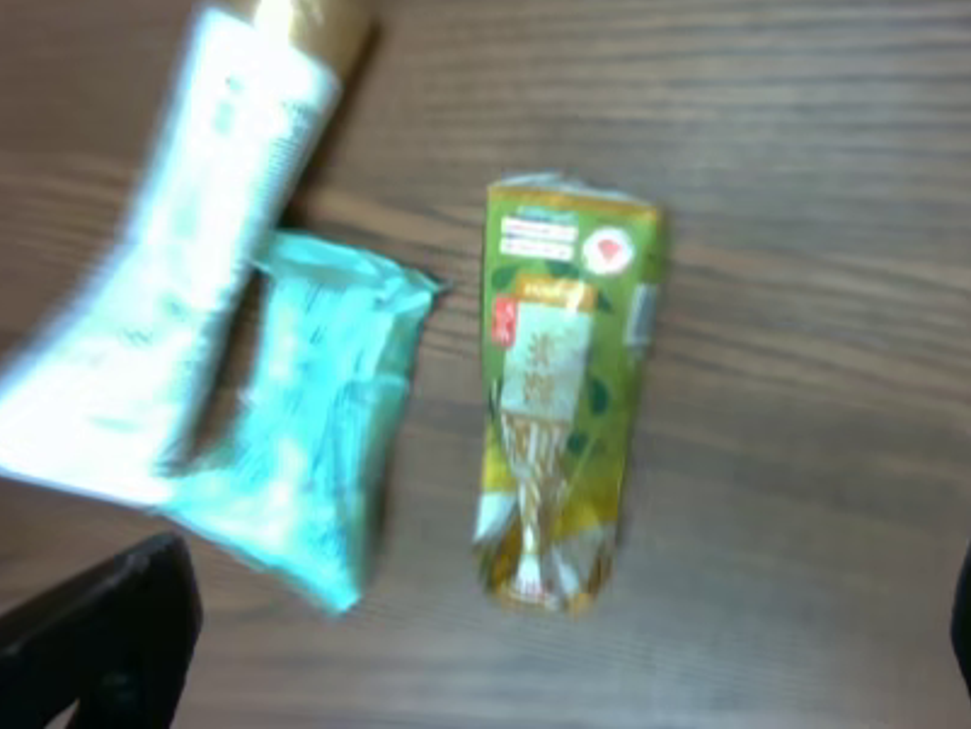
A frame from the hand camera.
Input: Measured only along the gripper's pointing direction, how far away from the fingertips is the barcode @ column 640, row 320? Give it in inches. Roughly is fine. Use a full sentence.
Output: The fingertips would come level with the barcode @ column 640, row 320 after a forward move of 6 in.
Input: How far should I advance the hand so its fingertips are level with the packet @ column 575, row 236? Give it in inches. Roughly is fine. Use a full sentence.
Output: Only counting the approach direction, the packet @ column 575, row 236 is forward of the fingertip plane by 6 in.
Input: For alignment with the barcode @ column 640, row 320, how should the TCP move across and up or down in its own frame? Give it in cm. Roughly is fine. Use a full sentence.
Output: Aligning the claw with the barcode @ column 640, row 320 in gripper coordinates takes 2 cm right and 4 cm down.
